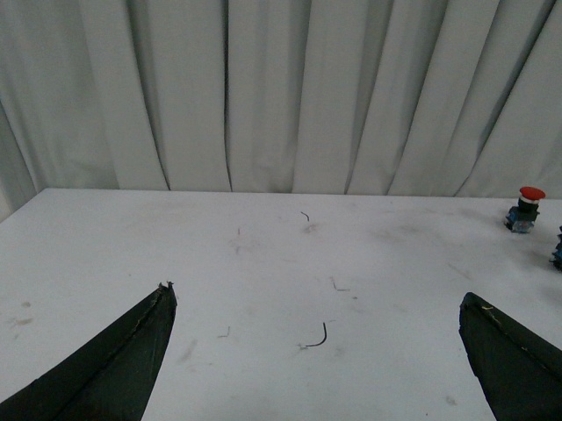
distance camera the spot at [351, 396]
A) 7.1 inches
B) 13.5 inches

B) 13.5 inches

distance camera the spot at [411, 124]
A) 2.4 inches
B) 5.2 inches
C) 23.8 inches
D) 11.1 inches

C) 23.8 inches

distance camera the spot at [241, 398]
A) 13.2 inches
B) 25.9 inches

A) 13.2 inches

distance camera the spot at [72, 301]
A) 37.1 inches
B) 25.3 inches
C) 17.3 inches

C) 17.3 inches

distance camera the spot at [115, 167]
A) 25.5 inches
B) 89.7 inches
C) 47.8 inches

A) 25.5 inches

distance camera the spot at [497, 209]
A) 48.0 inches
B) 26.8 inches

B) 26.8 inches

